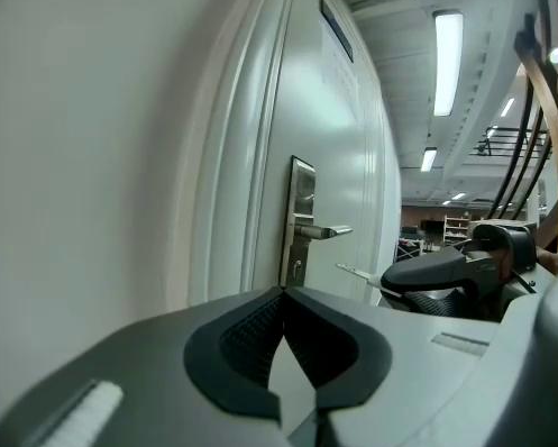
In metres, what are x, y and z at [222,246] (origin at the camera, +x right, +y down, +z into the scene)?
(-0.063, 0.026, 0.187)

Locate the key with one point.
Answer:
(356, 274)

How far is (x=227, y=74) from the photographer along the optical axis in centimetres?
14.6

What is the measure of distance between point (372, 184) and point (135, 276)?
0.899 metres

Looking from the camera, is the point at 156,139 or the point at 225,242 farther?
the point at 225,242

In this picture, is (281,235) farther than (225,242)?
Yes

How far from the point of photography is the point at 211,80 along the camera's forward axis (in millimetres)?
138

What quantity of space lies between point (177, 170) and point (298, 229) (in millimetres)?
206

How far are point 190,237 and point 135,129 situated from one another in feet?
0.359

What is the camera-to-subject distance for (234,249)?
7.96 inches

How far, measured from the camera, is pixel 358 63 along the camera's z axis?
1.876ft

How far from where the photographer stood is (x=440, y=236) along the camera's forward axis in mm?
3432

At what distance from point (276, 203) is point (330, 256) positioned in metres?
0.263

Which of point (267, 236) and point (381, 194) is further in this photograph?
point (381, 194)

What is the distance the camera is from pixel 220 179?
171 mm

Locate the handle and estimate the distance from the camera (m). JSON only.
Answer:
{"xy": [322, 231], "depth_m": 0.278}

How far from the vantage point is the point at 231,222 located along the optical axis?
193 millimetres

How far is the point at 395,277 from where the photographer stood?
129mm

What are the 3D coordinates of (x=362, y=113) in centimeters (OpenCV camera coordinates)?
(35.3, -45.9, 58.7)
